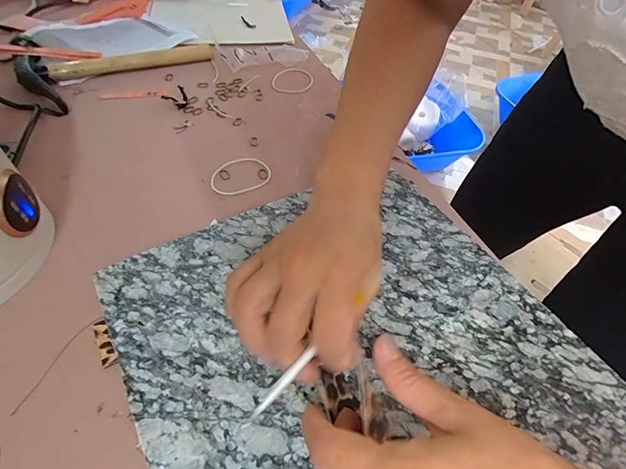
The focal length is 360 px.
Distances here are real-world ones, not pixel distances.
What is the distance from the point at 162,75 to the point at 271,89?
148 millimetres

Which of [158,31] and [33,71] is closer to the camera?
[33,71]

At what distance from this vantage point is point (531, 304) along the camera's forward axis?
299 millimetres

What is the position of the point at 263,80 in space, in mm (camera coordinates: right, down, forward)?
(-69, -215, 502)

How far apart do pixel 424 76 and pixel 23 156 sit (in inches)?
15.96

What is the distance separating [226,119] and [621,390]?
453mm

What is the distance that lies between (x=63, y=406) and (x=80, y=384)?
0.015 metres

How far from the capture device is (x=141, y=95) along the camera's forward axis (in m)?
0.463

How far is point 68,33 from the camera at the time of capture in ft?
1.725

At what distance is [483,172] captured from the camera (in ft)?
1.828

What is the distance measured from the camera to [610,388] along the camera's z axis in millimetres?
261

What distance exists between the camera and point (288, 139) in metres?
0.433

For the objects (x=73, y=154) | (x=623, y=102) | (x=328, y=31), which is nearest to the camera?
(x=623, y=102)

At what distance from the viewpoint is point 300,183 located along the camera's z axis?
39.2 cm

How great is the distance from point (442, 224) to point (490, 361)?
5.10 inches

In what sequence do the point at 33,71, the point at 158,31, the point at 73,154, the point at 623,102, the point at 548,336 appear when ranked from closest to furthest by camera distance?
the point at 623,102 < the point at 548,336 < the point at 73,154 < the point at 33,71 < the point at 158,31

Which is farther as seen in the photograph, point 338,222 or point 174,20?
point 174,20

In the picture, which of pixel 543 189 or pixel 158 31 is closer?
pixel 543 189

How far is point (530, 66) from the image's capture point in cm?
201.5

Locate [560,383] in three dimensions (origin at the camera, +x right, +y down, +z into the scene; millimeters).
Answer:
(177, 107, 261)

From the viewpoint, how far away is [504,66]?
1.996 metres

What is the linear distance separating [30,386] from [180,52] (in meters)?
0.456

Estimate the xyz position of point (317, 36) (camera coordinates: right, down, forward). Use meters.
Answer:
(0.028, -1.112, 2.025)
